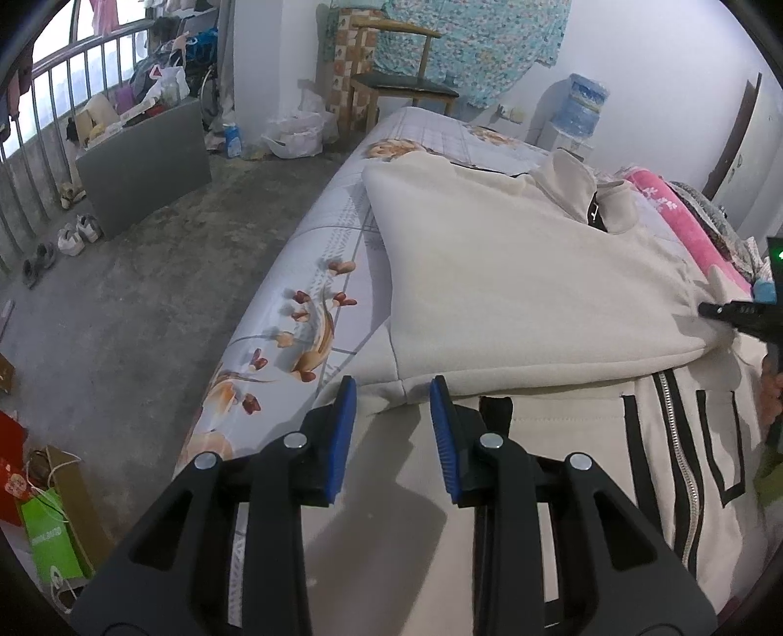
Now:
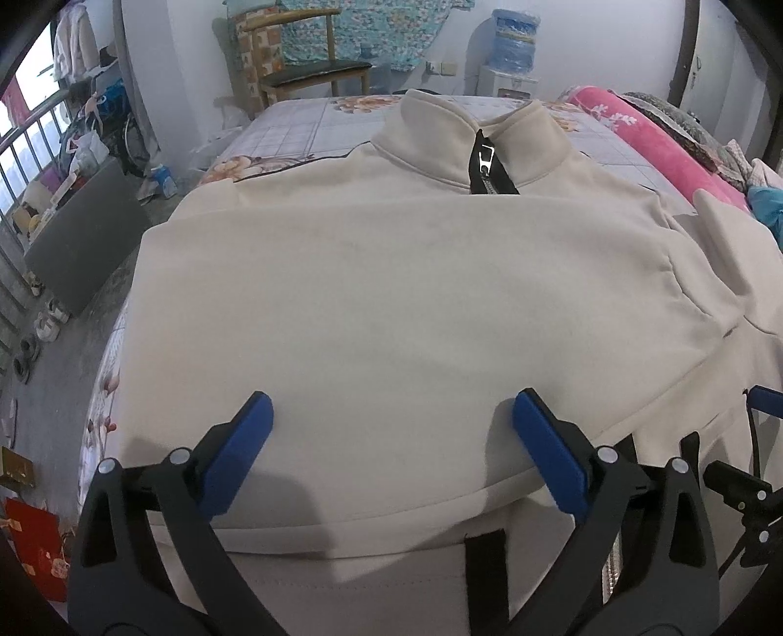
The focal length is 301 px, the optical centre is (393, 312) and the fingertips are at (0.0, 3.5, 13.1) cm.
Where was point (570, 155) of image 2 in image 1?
[638, 223]
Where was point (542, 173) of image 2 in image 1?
[623, 230]
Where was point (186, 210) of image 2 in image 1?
[416, 163]
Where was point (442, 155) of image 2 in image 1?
[575, 200]
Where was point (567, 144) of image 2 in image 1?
[637, 216]
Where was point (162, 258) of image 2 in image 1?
[414, 189]
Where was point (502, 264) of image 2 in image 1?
[615, 270]
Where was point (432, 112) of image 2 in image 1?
[575, 170]
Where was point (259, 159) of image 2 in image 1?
[431, 150]
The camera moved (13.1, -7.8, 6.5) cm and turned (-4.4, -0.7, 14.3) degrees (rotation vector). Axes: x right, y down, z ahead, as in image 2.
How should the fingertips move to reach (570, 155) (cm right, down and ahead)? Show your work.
In image 1: (638, 223)
Lens distortion: too large to triangulate
Depth by eye ≈ 21.0 cm
Right of the camera ≈ 15.9 cm
Down from the camera ≈ -14.1 cm
Offset = (right, down, depth) - fingertips = (15.9, -14.1, 21.0) - (0.0, 3.5, 13.1) = (15.9, -17.6, 7.9) cm
Is that point where the fingertips would close? no
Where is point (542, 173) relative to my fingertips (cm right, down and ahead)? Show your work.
In image 1: (623, 230)
Lens distortion: too large to triangulate
Depth by eye ≈ 20.4 cm
Right of the camera ≈ 12.1 cm
Down from the camera ≈ -11.2 cm
Offset = (right, down, depth) - fingertips = (12.1, -11.2, 20.4) - (0.0, 3.5, 13.1) = (12.1, -14.7, 7.3) cm
Is that point where the fingertips would close? no
